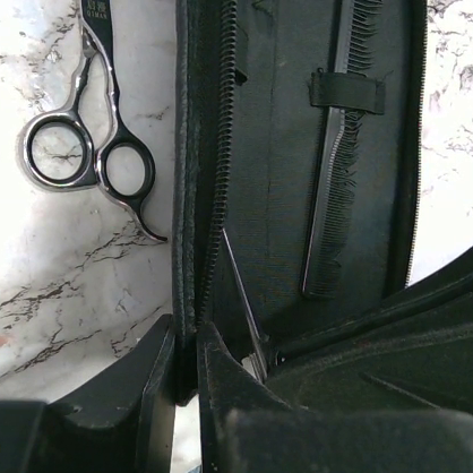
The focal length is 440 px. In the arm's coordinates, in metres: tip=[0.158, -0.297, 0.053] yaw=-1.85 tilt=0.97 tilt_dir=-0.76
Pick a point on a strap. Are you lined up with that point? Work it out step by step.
Strap: pixel (347, 91)
Where the gripper would land if lowered straight down: (132, 318)
Offset right in the picture ≈ 0.111 m
Offset up in the picture ≈ 0.108 m
Picture right, in the arm's axes = (cos(yaw), sin(yaw)) = (cos(-1.85), sin(-1.85)) = (-0.276, -0.961)
Picture up, in the arm's axes = (-sin(yaw), cos(yaw)) = (0.961, -0.276)
Move = offset right × picture right + offset up × picture up = 0.111 × (-0.276, -0.961) + 0.108 × (0.961, -0.276) = (0.073, -0.136) m
New position = tip + move = (0.158, -0.297) + (0.073, -0.136) = (0.231, -0.433) m
Length of the move = √(0.073² + (-0.136)²) = 0.154 m
Lined up (within 0.02 m)? 0.154 ≥ 0.02, so no
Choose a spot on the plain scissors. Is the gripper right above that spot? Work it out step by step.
Plain scissors: pixel (95, 17)
Where the gripper would land if lowered straight down: (132, 318)
Offset right in the picture ≈ -0.018 m
Offset up in the picture ≈ 0.112 m
Picture right, in the arm's axes = (cos(yaw), sin(yaw)) = (cos(-1.85), sin(-1.85)) = (-0.276, -0.961)
Picture up, in the arm's axes = (-sin(yaw), cos(yaw)) = (0.961, -0.276)
Move = offset right × picture right + offset up × picture up = -0.018 × (-0.276, -0.961) + 0.112 × (0.961, -0.276) = (0.113, -0.014) m
New position = tip + move = (0.158, -0.297) + (0.113, -0.014) = (0.271, -0.311) m
Length of the move = √(0.113² + (-0.014)²) = 0.114 m
Lined up (within 0.02 m)? 0.114 ≥ 0.02, so no
